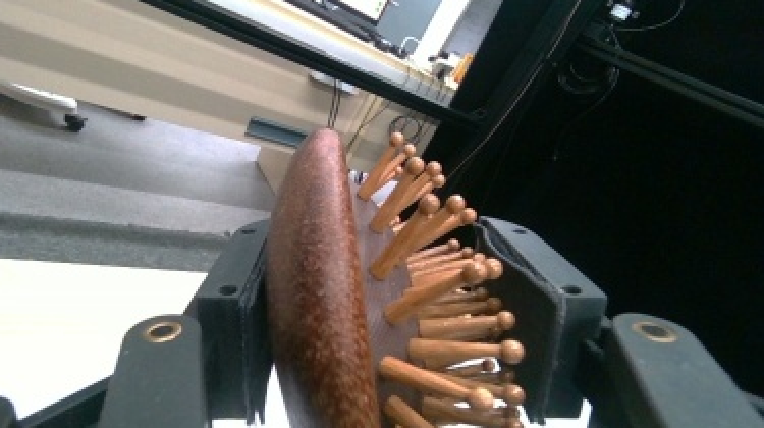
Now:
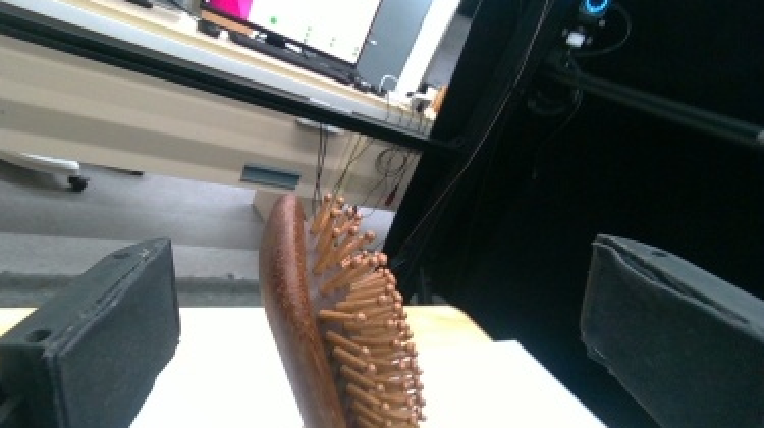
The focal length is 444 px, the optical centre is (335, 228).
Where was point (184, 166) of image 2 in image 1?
[186, 113]
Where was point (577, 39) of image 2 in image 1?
[622, 12]
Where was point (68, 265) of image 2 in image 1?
[58, 208]
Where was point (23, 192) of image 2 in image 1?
[16, 127]
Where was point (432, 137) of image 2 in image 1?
[452, 107]
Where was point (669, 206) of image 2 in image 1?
[698, 203]
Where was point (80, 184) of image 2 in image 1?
[77, 124]
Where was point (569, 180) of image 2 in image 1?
[592, 165]
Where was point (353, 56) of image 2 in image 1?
[376, 11]
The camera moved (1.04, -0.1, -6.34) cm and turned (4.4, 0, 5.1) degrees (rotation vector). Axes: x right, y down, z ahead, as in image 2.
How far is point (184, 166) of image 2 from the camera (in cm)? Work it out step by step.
Match in image 1: (186, 113)
Lens distortion: small
With the camera's turn undone = (186, 113) rotated by (-4.4, 0, -5.1) degrees = (180, 162)
Disparity in x = 180 - 184 = -4 px, too small to triangulate
Depth by eye: about 137.2 cm
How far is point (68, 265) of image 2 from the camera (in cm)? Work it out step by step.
Match in image 1: (58, 208)
Lens distortion: small
With the camera's turn undone = (58, 208) rotated by (-4.4, 0, -5.1) degrees = (58, 267)
Disparity in x = 58 - 68 = -10 px
Pixels from centre = 58 - 335 = -277 px
Depth = (focal length * move right - pixels from centre * move ahead) / disparity = (444 * 1.04 - (-277) * (-6.34)) / (-10) = (461.76 - 1756.18) / (-10) = -1294.42 / (-10) = 129.4 cm
